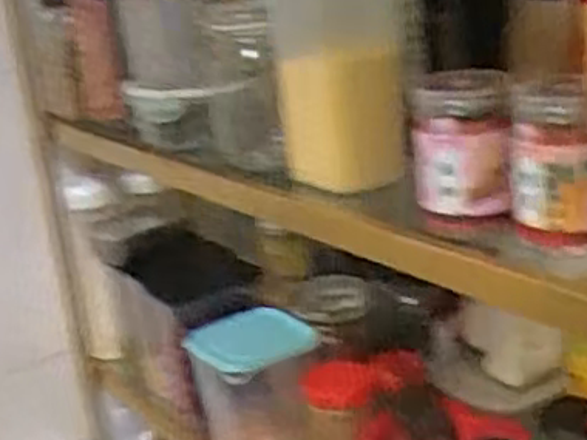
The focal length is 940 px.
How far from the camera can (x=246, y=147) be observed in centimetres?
97.7

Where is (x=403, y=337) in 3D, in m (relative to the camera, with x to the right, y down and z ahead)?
(0.140, 0.149, 1.194)

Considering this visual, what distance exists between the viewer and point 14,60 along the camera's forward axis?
128.6 centimetres

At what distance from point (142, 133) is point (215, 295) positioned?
0.856 ft

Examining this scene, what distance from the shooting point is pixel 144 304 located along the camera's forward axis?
126.6 centimetres

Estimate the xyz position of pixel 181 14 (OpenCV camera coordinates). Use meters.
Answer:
(-0.115, -0.211, 0.965)

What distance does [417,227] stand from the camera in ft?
2.386

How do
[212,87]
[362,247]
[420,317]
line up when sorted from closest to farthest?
[362,247], [212,87], [420,317]

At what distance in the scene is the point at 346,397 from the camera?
41.49 inches

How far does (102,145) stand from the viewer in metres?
1.149

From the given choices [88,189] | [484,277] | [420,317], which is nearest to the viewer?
[484,277]

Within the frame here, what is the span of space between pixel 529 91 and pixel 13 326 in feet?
3.441

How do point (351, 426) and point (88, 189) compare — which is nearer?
point (351, 426)

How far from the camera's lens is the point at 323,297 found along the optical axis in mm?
1145

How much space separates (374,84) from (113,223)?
0.630 m

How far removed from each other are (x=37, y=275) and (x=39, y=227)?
0.080 m

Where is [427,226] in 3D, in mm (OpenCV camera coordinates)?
(102, 5, 719)

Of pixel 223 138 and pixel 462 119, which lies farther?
pixel 223 138

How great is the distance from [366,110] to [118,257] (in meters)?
0.583

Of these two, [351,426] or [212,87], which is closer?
[212,87]

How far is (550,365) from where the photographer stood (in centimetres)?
105.5

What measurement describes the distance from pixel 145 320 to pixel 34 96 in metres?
0.342

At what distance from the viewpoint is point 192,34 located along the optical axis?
0.953 metres
